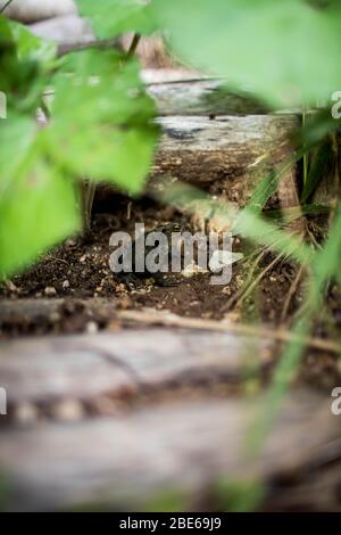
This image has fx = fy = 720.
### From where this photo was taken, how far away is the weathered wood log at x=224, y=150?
0.764 m

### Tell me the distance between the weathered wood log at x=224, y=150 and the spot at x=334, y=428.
0.363 m

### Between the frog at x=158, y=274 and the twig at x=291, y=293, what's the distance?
0.171 m

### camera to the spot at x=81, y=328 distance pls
0.538 m

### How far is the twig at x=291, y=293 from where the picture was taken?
0.598 m

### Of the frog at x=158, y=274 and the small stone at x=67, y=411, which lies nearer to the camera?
the small stone

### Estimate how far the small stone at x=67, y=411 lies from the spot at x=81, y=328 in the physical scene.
0.073 m

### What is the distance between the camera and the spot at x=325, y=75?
0.470 m

